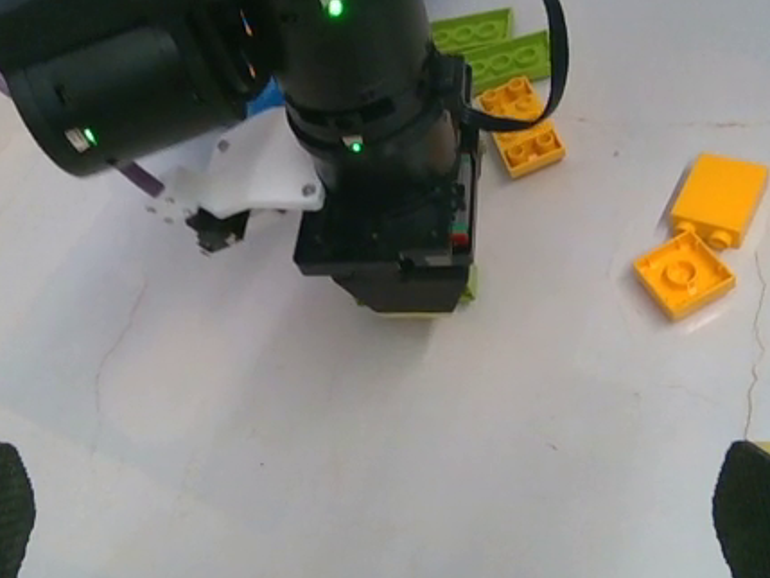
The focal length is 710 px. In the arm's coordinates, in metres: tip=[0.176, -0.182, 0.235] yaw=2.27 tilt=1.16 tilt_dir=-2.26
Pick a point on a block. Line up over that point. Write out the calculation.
Block: at (722, 192)
Where the gripper would land: below the image
Error right in the image: about 0.093 m
Error up in the image: about 0.182 m
Image right, in the arm's axes = (cos(yaw), sin(yaw)) = (cos(2.27), sin(2.27)) = (-0.644, 0.765)
Image up, in the arm's axes = (-sin(yaw), cos(yaw)) = (-0.765, -0.644)
Move = error right * image right + error up * image up = 0.093 * (-0.644, 0.765) + 0.182 * (-0.765, -0.644) = (-0.199, -0.046) m
Goal = tip + move = (0.176, -0.182) + (-0.199, -0.046) = (-0.023, -0.228) m
Length of the move = sqrt((-0.199)^2 + (-0.046)^2) = 0.204 m
Already lined up (within 0.02 m)? 0.204 >= 0.02, so no
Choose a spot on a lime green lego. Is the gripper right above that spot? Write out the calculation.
Lime green lego: at (487, 29)
Where the gripper would land: below the image
Error right in the image: about 0.000 m
Error up in the image: about 0.359 m
Image right, in the arm's axes = (cos(yaw), sin(yaw)) = (cos(2.27), sin(2.27)) = (-0.644, 0.765)
Image up, in the arm's axes = (-sin(yaw), cos(yaw)) = (-0.765, -0.644)
Move = error right * image right + error up * image up = 0.000 * (-0.644, 0.765) + 0.359 * (-0.765, -0.644) = (-0.275, -0.231) m
Goal = tip + move = (0.176, -0.182) + (-0.275, -0.231) = (-0.099, -0.413) m
Length of the move = sqrt((-0.275)^2 + (-0.231)^2) = 0.359 m
Lined up (within 0.02 m)? 0.359 >= 0.02, so no
